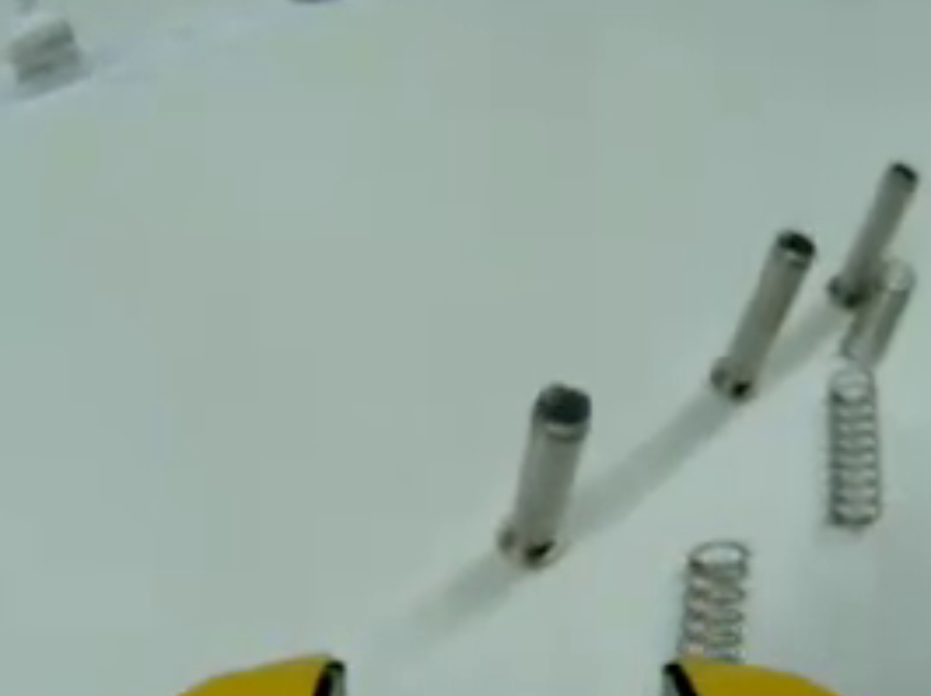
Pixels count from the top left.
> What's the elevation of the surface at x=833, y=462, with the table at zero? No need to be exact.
0 millimetres
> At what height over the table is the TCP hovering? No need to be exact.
45 millimetres
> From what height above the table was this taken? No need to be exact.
169 millimetres
